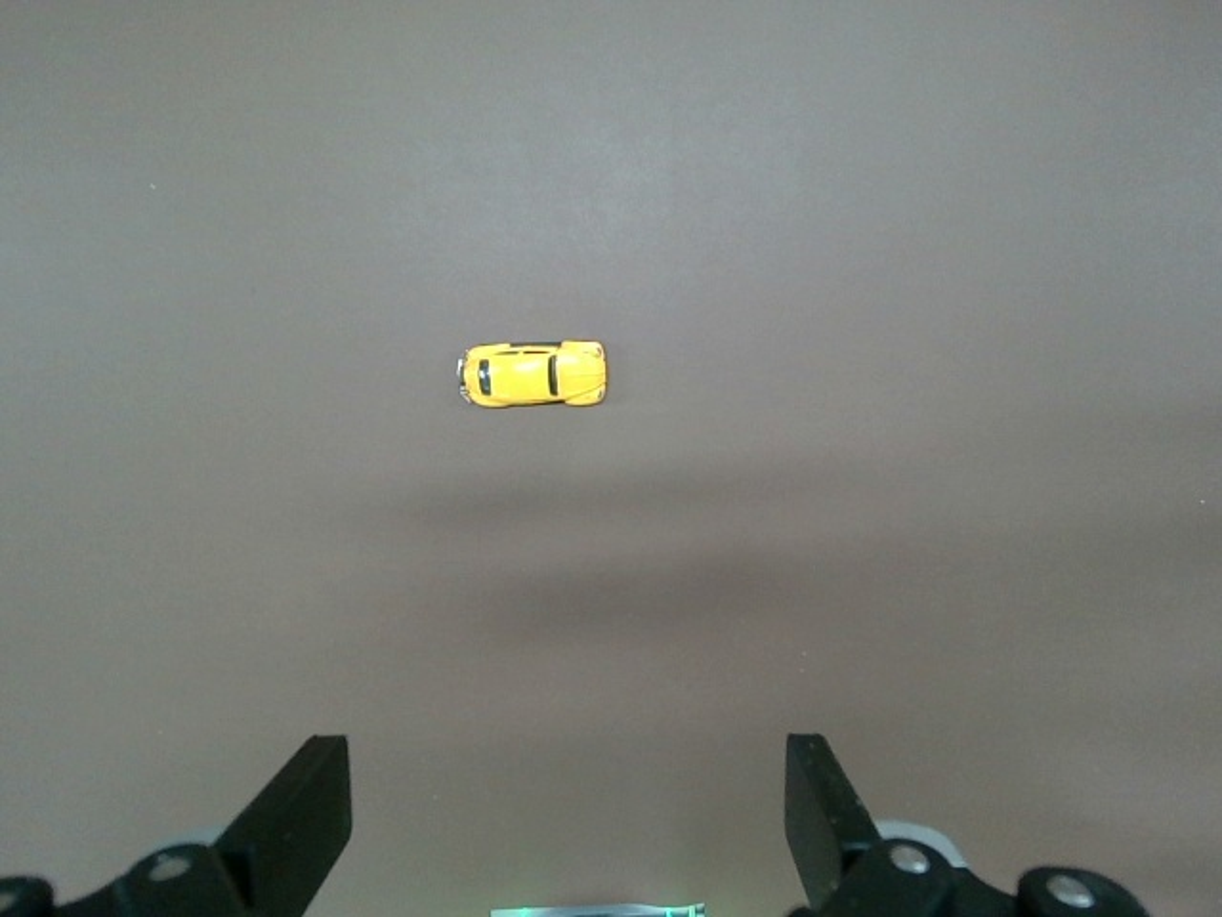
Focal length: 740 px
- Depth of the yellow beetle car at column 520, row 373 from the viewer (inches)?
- approximately 21.1 in
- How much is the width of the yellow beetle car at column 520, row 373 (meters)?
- approximately 0.044 m
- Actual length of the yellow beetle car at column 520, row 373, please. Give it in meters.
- approximately 0.109 m
